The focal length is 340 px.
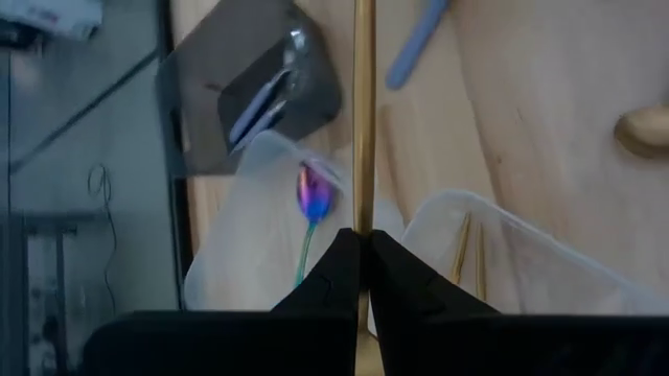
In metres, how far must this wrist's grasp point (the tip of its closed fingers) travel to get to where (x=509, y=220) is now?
0.181

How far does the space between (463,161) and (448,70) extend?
7.7 cm

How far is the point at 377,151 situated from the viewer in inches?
12.28

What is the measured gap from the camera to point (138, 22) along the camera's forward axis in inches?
86.68

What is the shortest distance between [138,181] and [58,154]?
4.536ft

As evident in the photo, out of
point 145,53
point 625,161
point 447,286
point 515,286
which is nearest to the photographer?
point 447,286

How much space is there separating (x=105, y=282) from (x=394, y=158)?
104.36 inches

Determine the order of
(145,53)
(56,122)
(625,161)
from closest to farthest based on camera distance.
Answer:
(625,161)
(145,53)
(56,122)

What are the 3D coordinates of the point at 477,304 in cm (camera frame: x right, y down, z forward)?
(2.6, 2.1, 6.2)

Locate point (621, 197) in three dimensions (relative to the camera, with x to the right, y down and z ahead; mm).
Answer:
(182, 4, 214)

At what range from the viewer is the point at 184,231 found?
1.500 feet

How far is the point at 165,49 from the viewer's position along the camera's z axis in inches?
19.78

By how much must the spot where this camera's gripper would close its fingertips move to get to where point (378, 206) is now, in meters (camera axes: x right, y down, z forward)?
(0.028, -0.006, 0.198)

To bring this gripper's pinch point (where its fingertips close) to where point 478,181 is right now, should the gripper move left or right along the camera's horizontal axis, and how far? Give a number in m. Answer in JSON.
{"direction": "right", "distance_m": 0.100}

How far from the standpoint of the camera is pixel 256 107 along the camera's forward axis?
0.389 meters

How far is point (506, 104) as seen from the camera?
0.253m

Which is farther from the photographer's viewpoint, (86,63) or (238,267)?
(86,63)

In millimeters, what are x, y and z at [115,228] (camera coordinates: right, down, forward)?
(-1475, 246, 2237)

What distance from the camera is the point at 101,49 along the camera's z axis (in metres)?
2.476

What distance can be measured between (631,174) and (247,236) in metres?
0.354

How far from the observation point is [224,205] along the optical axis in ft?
1.399

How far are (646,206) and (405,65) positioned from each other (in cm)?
19.8

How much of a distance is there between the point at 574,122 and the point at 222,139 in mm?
366

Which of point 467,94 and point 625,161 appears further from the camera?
point 467,94

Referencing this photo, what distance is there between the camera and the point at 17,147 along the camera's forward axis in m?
3.389

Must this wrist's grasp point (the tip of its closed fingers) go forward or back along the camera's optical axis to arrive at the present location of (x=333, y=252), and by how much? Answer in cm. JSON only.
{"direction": "back", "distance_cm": 2.3}

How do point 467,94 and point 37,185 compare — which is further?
point 37,185
